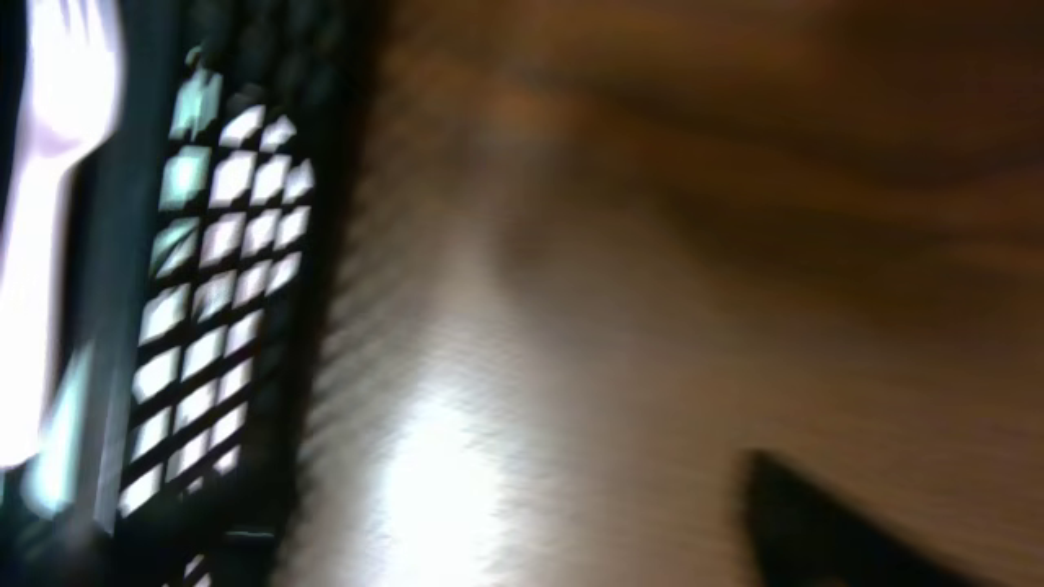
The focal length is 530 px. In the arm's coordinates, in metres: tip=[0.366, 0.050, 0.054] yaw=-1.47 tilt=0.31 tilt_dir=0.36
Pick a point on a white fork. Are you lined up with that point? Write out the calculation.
White fork: at (74, 62)
Where the gripper would land: (536, 377)
Gap right in the picture ≈ -0.137 m
Gap up in the picture ≈ 0.093 m
Picture right, in the arm's axes = (cos(yaw), sin(yaw)) = (cos(-1.47), sin(-1.47)) = (0.101, -0.995)
Picture up, in the arm's axes = (-sin(yaw), cos(yaw)) = (0.995, 0.101)
Move = gap right × picture right + gap up × picture up = -0.137 × (0.101, -0.995) + 0.093 × (0.995, 0.101) = (0.079, 0.146) m
Target = tip + move = (0.366, 0.050) + (0.079, 0.146) = (0.445, 0.196) m
Distance to move = √(0.079² + 0.146²) = 0.166 m
Lined up (within 0.02 m)? 0.166 ≥ 0.02, so no
